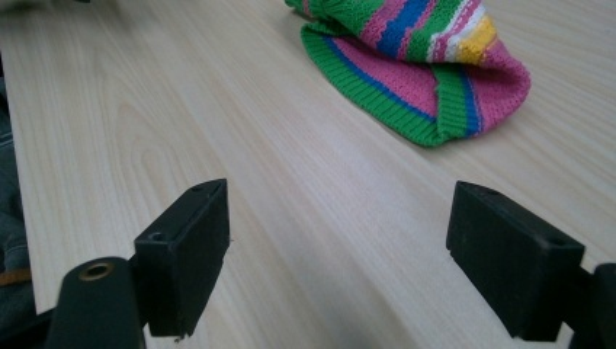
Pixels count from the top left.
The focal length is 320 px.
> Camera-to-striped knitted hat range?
It's 20.7 cm away.
